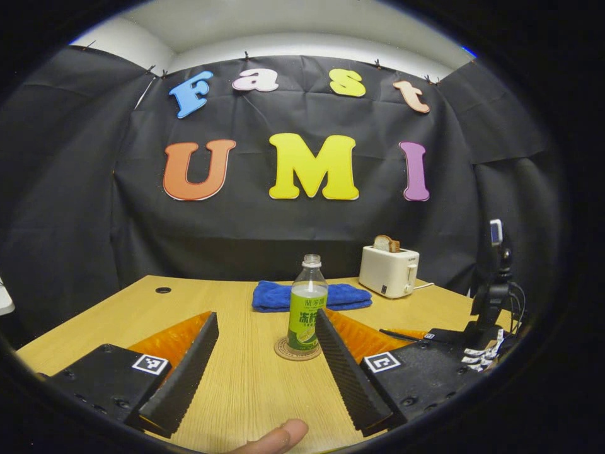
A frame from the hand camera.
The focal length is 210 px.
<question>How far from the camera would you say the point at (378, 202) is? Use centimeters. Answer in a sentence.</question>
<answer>The point at (378, 202) has a depth from the camera of 75.2 centimeters.</answer>
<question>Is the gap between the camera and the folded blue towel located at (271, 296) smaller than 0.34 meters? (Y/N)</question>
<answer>N</answer>
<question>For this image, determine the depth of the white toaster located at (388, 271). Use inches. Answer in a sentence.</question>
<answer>Looking through the camera, the white toaster located at (388, 271) is about 21.7 inches away.</answer>
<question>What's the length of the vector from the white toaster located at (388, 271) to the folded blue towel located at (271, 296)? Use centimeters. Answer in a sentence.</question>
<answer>Taking depth into account, the white toaster located at (388, 271) and the folded blue towel located at (271, 296) are 34.7 centimeters apart.</answer>
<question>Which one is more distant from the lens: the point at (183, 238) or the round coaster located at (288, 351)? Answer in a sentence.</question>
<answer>Out of the point at (183, 238) and the round coaster located at (288, 351), the one further from the camera is the point at (183, 238).</answer>
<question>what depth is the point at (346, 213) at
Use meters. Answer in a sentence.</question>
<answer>Along the camera's viewing axis, the point at (346, 213) is 0.723 meters out.</answer>
